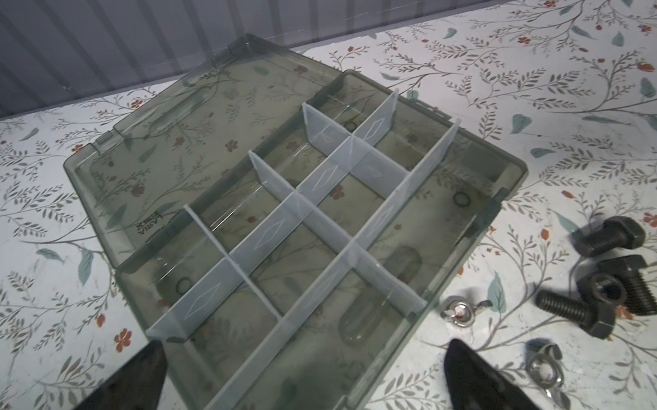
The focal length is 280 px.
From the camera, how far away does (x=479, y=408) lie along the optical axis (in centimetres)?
8.4

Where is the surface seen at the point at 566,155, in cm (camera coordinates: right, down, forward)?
(23.9, -4.8, 30.5)

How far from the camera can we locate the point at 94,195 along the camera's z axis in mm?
301

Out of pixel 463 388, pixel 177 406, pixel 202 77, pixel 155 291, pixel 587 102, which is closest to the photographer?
pixel 463 388

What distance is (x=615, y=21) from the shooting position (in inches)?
15.47

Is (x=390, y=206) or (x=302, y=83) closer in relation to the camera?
(x=390, y=206)

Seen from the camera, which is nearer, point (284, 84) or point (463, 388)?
point (463, 388)

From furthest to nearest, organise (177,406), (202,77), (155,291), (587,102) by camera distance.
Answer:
(202,77) → (587,102) → (155,291) → (177,406)

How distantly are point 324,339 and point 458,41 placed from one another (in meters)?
0.40

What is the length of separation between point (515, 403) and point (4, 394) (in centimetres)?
36.6

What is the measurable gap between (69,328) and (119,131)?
22.4cm

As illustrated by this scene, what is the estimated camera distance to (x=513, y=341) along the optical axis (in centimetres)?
23.2

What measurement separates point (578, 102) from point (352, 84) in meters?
0.25

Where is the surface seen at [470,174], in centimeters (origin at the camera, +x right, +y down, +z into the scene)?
(13.8, -2.9, 29.0)

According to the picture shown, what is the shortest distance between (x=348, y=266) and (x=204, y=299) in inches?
4.72

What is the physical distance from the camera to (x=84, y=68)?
15.36 inches

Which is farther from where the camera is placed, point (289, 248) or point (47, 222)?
point (47, 222)

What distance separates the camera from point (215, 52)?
418mm

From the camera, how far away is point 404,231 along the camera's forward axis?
0.27 m

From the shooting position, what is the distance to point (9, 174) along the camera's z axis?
32.3 centimetres

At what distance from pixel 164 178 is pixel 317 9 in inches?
12.36

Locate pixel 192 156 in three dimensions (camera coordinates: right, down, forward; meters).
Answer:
(-0.164, -0.055, 0.323)

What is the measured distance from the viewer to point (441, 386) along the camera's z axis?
21.9cm
